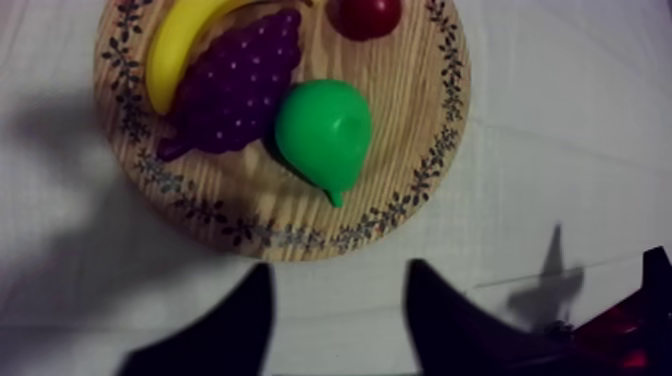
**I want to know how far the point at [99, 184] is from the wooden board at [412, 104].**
27.1 centimetres

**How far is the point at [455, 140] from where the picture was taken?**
35.0 centimetres

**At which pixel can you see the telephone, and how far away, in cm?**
I'd need a view that shows the telephone, and this one doesn't.

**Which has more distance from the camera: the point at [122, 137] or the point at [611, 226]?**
the point at [611, 226]

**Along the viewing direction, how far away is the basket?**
I don't see any basket in this image.

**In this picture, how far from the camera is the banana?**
22.9 centimetres

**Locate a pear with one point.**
[323, 133]

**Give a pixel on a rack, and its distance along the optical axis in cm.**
This image doesn't seem to have a rack in it.

